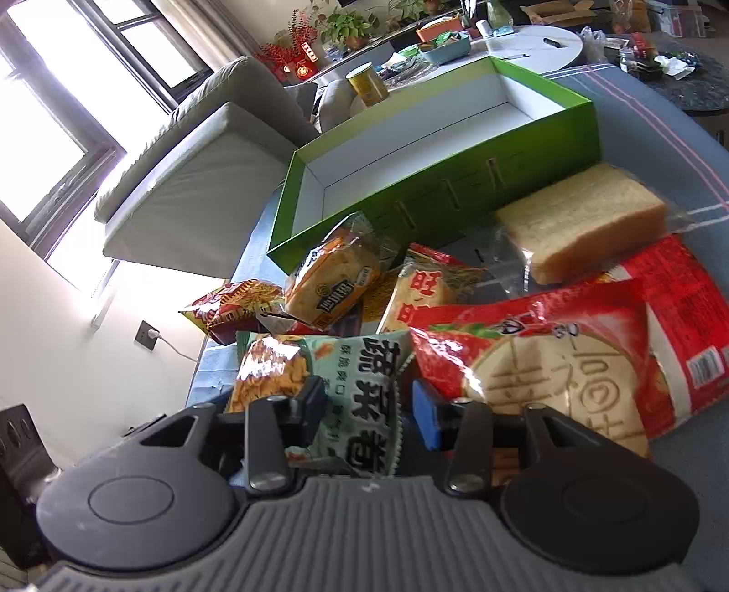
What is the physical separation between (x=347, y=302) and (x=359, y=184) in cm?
20.0

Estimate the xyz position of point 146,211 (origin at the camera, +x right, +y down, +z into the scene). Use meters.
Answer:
(-0.465, -0.183, 0.600)

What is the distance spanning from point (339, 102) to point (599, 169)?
34.19 inches

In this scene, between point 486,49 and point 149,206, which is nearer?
point 149,206

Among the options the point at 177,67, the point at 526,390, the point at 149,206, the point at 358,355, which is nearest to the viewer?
the point at 526,390

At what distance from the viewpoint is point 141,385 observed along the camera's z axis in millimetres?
941

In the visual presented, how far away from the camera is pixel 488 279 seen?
0.667ft

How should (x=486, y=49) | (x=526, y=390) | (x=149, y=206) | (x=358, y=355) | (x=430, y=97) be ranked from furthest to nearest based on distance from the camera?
(x=486, y=49) > (x=149, y=206) > (x=430, y=97) > (x=358, y=355) > (x=526, y=390)

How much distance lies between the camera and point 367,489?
2.12 inches

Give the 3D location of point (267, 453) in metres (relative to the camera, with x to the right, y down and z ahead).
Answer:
(-0.021, 0.034, 0.066)

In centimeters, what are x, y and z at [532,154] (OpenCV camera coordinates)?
(11.7, -9.9, 20.1)

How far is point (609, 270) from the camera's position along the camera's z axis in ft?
0.512

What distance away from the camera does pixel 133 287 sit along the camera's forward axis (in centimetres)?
105.7

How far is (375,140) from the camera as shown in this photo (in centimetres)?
38.8

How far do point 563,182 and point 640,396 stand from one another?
0.546 feet

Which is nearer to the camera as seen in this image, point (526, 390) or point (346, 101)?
point (526, 390)

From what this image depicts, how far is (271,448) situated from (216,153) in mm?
588

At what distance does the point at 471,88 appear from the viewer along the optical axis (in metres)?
0.336

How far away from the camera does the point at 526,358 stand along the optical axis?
12.0cm

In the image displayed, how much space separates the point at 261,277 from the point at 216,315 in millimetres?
132

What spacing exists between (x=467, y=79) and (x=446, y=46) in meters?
0.689

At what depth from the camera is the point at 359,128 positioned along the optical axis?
37.6 centimetres

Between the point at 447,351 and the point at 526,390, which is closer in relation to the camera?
the point at 526,390
